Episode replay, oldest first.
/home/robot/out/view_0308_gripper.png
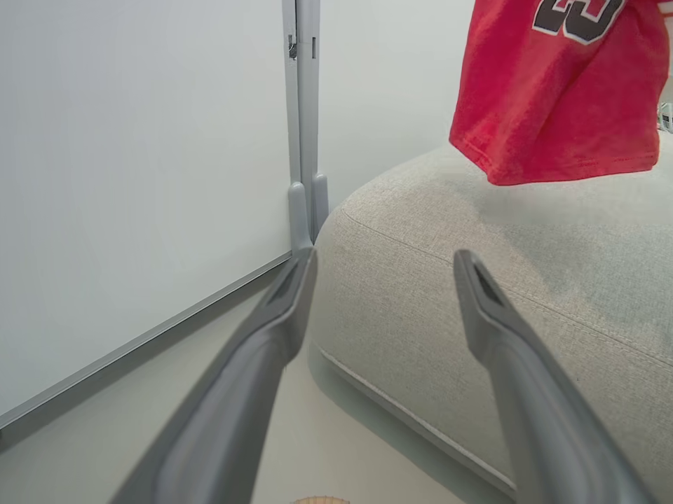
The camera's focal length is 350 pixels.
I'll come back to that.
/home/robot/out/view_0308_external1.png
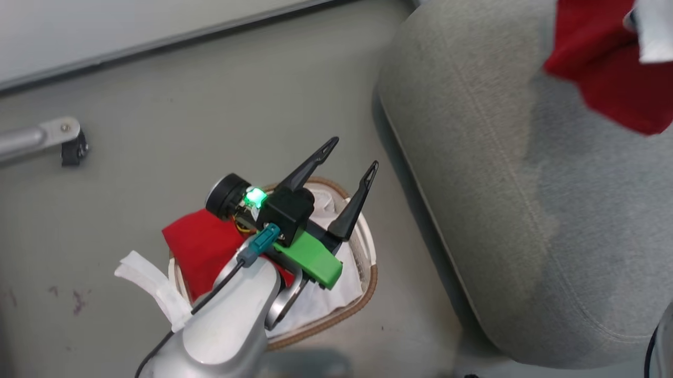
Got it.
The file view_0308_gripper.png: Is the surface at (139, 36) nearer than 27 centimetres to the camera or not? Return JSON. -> {"estimate": false}
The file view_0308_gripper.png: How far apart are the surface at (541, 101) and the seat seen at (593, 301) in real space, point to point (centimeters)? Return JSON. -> {"estimate_cm": 18.9}
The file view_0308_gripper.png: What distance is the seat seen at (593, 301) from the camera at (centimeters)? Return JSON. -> {"estimate_cm": 28.2}
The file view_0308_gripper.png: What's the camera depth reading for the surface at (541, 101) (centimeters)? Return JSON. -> {"estimate_cm": 28.1}
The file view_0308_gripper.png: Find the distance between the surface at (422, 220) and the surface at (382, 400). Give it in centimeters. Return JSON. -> {"estimate_cm": 26.4}
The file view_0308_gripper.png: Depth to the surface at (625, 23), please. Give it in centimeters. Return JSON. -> {"estimate_cm": 23.5}
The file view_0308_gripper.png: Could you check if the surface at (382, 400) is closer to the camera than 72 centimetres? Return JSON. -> {"estimate": true}
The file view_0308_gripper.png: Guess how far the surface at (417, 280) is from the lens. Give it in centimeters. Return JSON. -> {"estimate_cm": 35.5}
